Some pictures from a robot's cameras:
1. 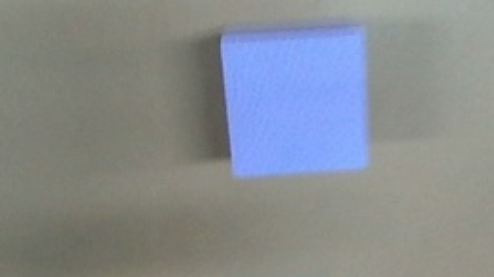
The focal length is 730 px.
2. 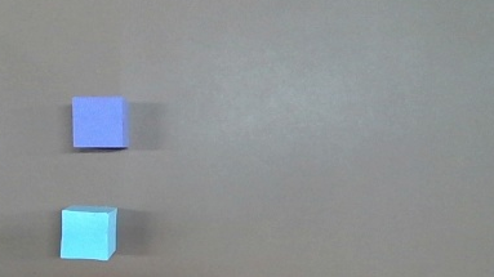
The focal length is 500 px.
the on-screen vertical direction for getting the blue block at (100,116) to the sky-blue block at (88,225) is down
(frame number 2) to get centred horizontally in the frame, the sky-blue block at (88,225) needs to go right.
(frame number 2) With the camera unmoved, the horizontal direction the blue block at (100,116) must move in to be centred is right.
